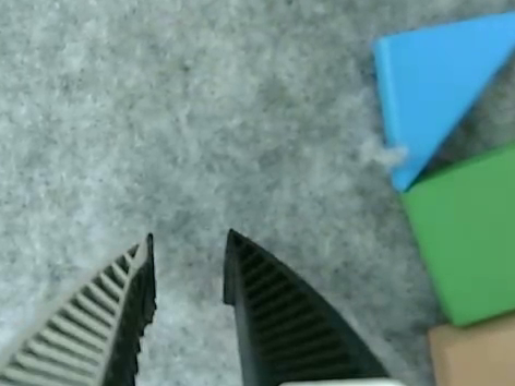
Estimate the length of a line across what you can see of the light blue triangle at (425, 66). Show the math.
Real span ≈ 2.3 cm
Endpoints: (386, 36), (473, 103)
Span in the image = sqrt((473 - 386)^2 + (103 - 36)^2) = 110 px
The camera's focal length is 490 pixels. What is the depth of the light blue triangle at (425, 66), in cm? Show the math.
Depth = focal length * real span / span in the image = 490 * 2.3 / 110 = 10.2 cm
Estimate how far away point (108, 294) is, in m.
0.101
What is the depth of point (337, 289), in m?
0.126
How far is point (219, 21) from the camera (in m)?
0.118
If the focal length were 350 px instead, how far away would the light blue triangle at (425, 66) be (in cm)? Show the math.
Depth = focal length * real span / span in the image = 350 * 2.3 / 110 = 7.3 cm
